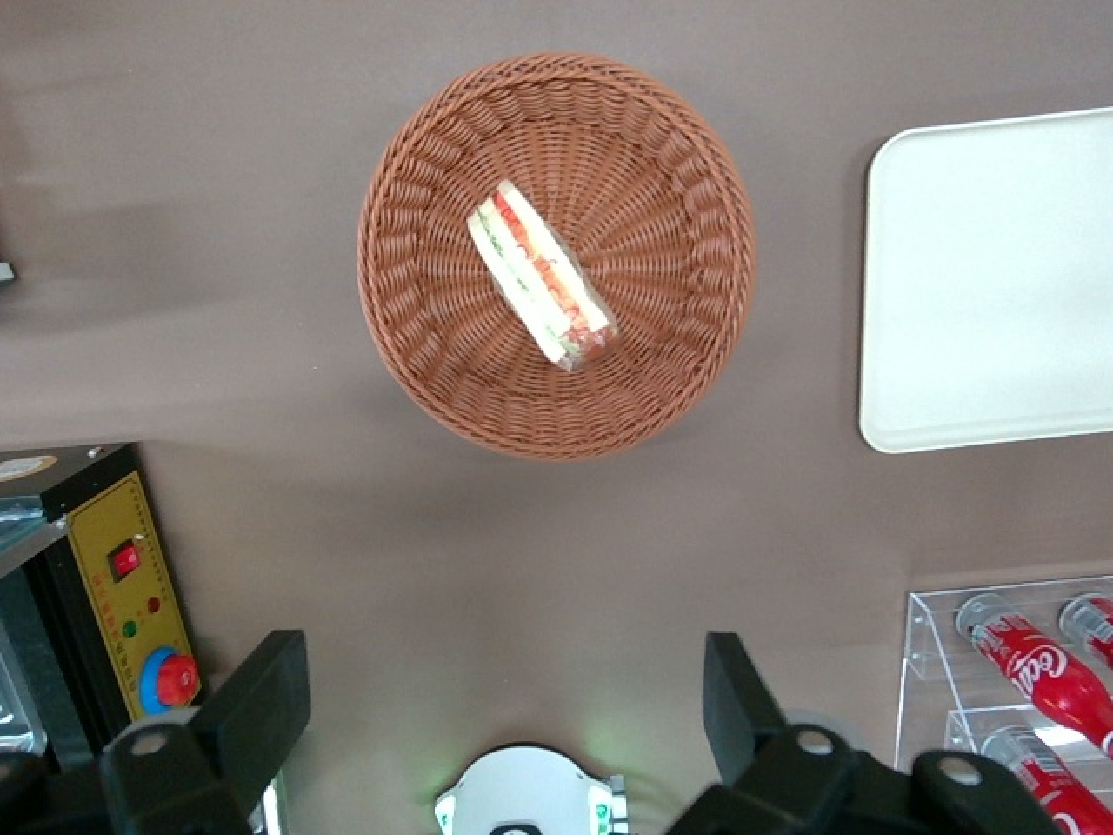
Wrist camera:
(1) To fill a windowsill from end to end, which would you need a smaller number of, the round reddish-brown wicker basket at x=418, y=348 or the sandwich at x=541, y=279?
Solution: The round reddish-brown wicker basket
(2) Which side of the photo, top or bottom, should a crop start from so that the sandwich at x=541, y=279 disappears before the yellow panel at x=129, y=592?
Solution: Top
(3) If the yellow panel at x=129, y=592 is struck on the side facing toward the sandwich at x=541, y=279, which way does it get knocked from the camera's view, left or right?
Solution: Left
